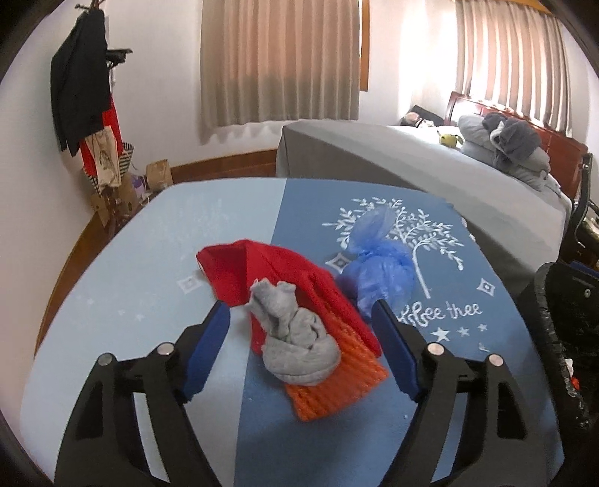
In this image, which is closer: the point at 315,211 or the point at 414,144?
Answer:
The point at 315,211 is nearer the lens.
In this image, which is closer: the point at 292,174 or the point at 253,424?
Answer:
The point at 253,424 is nearer the lens.
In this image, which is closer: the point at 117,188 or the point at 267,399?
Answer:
The point at 267,399 is nearer the lens.
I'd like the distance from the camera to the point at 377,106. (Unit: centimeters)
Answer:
Depth: 220.5 cm.
